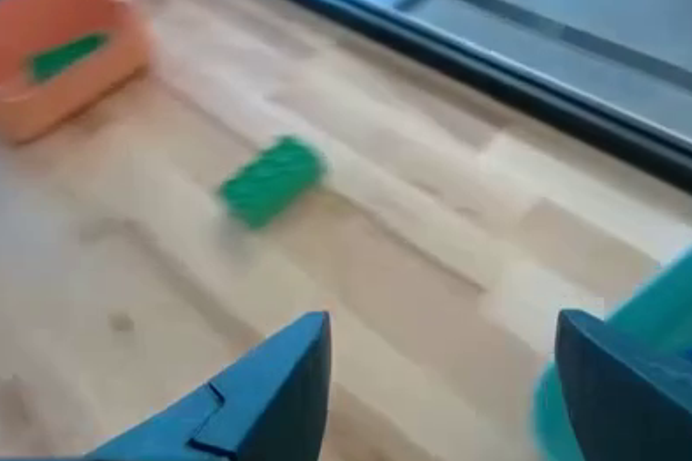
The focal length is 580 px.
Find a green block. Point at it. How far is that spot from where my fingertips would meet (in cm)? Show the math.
Where the fingertips would meet: pixel (460, 341), depth ≈ 10.9 cm
Green block: pixel (66, 53), depth ≈ 45.9 cm
Ahead = object depth − fingertip depth = 45.9 − 10.9 = 35.0 cm
Right of the fingertips ≈ -28.3 cm
Down from the fingertips ≈ -17.2 cm
Total distance = √(ahead² + right² + down²) = √(35.0² + (-28.3)² + (-17.2)²) = 48.2 cm
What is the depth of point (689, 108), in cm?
152.5
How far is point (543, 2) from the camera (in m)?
1.846
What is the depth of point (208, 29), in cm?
49.7
